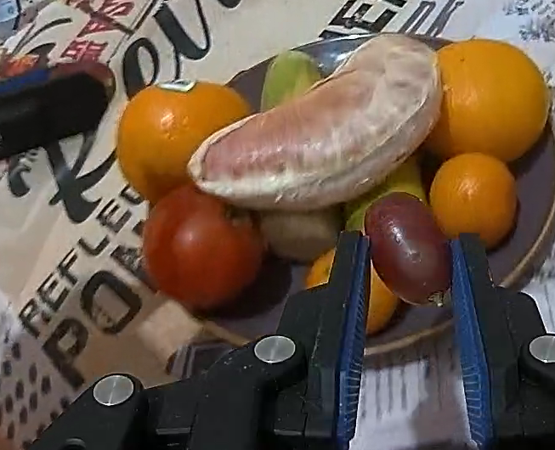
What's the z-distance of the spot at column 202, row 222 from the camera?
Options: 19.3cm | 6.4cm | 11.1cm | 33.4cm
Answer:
19.3cm
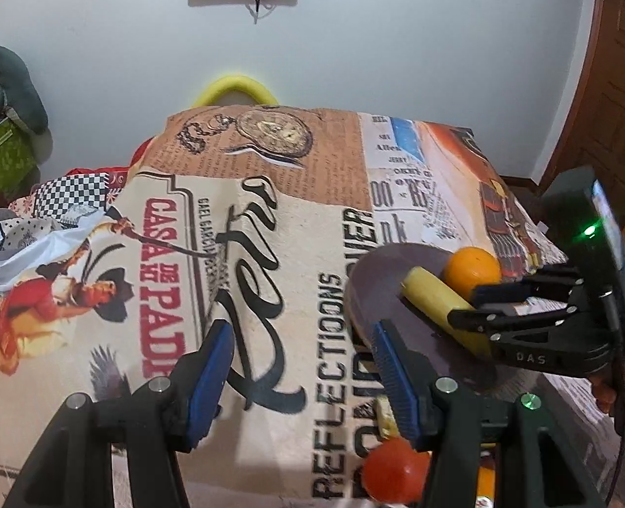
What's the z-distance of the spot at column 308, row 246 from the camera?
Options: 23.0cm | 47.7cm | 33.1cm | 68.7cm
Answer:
33.1cm
